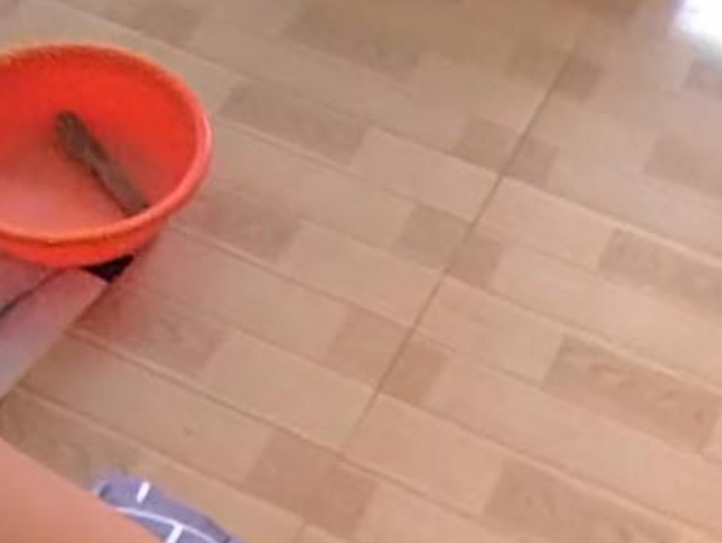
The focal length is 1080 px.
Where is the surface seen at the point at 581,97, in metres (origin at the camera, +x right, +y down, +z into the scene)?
(0.348, -0.274, 1.702)

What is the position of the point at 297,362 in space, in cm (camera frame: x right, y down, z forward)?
(-8.2, 11.9, 140.6)

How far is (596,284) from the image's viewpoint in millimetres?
1514

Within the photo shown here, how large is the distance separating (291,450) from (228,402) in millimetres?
107

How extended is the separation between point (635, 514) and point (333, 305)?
0.481 metres

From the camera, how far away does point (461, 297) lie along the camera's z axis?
148.2 cm

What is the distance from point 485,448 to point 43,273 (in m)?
0.617

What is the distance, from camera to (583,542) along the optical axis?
48.01 inches

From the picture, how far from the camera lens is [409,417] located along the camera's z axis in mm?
1354

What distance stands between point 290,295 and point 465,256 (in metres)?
0.276

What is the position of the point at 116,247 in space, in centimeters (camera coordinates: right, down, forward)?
(-32.8, -3.2, 147.5)

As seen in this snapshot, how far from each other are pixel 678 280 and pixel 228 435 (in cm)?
65.5

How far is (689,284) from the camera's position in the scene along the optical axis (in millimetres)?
1489

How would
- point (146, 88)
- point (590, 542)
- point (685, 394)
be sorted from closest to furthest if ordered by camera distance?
point (590, 542)
point (685, 394)
point (146, 88)

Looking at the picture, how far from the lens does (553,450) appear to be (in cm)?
129.7

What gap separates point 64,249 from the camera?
4.630ft

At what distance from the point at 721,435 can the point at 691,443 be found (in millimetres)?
44

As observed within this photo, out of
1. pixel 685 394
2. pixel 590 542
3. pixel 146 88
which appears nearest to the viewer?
pixel 590 542

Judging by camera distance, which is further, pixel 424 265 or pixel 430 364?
pixel 424 265

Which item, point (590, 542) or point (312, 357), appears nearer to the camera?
point (590, 542)

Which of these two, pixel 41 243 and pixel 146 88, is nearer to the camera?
pixel 41 243

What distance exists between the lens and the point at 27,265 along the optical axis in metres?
1.407

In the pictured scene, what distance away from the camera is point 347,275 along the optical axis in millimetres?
1526
